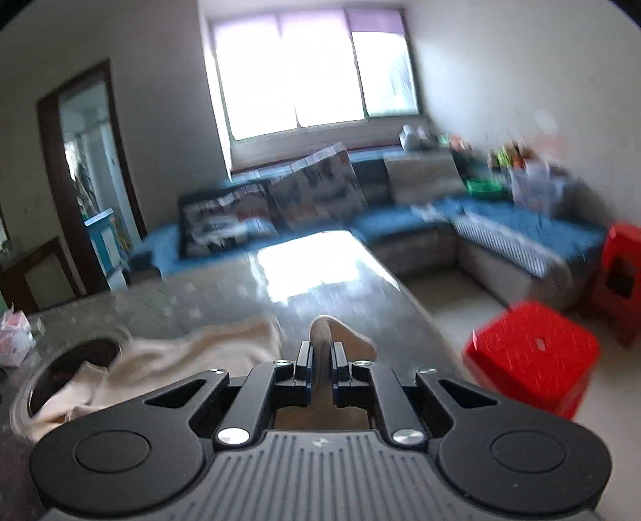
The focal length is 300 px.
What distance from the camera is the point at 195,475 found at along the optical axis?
0.044 meters

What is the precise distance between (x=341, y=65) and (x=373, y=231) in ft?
6.664

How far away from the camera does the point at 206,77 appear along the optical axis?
171.0cm

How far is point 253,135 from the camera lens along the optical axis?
8.643 feet

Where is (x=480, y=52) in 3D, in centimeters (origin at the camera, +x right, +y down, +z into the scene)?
(127.3, -181.6, 160.5)

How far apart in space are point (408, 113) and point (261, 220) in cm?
212.1

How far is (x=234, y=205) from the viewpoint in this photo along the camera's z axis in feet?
6.378

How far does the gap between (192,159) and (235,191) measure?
0.461 metres

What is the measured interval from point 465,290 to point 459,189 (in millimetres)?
828

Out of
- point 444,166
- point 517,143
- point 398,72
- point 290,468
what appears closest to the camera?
point 290,468

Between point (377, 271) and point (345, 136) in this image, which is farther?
point (345, 136)

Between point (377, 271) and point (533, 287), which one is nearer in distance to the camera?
point (377, 271)

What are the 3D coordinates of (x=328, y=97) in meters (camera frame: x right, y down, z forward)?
(0.072, -1.821, 2.589)

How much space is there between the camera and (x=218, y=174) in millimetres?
2070

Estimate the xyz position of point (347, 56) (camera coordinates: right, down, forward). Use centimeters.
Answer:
(26.1, -226.4, 240.3)

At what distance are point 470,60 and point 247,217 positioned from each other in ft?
7.441

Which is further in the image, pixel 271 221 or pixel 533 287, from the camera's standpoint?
pixel 271 221

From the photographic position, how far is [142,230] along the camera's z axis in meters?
2.096

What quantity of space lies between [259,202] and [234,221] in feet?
0.742

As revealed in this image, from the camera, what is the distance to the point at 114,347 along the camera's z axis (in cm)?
43.2

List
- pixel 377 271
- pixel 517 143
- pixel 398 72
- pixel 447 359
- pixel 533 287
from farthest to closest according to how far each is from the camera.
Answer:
pixel 398 72 → pixel 517 143 → pixel 533 287 → pixel 377 271 → pixel 447 359

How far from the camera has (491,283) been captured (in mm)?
1453

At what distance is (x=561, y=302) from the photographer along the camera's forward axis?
108.1 centimetres
